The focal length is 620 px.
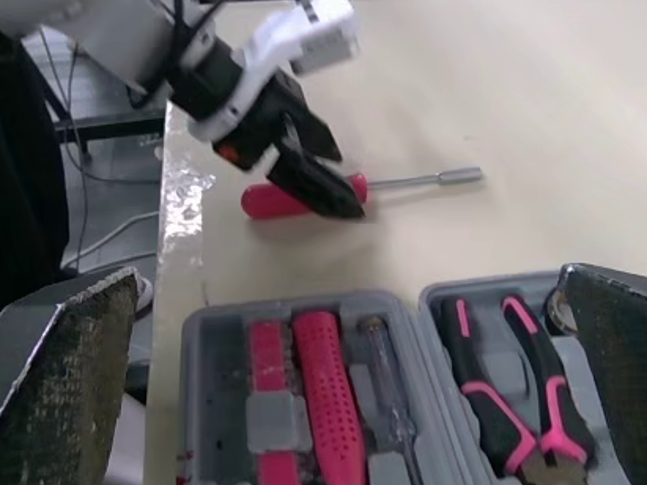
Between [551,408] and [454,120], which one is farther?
[454,120]

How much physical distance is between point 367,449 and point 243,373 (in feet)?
0.232

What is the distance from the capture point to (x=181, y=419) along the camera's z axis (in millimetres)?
279

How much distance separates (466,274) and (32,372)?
0.334 m

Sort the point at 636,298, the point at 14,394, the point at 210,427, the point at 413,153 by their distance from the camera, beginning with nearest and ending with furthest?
1. the point at 14,394
2. the point at 636,298
3. the point at 210,427
4. the point at 413,153

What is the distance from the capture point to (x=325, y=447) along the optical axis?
26.9cm

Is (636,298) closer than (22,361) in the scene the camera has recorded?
No

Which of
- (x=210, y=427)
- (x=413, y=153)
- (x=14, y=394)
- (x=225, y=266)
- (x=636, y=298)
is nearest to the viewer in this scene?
(x=14, y=394)

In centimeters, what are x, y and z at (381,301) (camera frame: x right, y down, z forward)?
(3.1, 3.2, 33.2)

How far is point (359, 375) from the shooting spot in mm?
307

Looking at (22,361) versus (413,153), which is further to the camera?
(413,153)

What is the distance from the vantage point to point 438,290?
342mm

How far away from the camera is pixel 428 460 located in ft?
0.877

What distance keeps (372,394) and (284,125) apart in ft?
0.564

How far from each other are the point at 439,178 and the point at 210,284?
18.2 centimetres

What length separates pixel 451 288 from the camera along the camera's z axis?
0.343 meters

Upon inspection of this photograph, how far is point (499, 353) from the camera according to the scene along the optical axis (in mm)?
319

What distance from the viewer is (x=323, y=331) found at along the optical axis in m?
0.318

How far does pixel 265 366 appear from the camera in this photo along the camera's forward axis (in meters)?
0.302

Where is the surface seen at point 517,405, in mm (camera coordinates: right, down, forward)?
(92, 77, 295)

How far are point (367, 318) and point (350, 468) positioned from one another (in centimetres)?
8.9

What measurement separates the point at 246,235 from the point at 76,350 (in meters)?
0.333

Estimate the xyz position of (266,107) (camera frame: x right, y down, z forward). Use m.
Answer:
(-0.035, -0.081, 0.371)
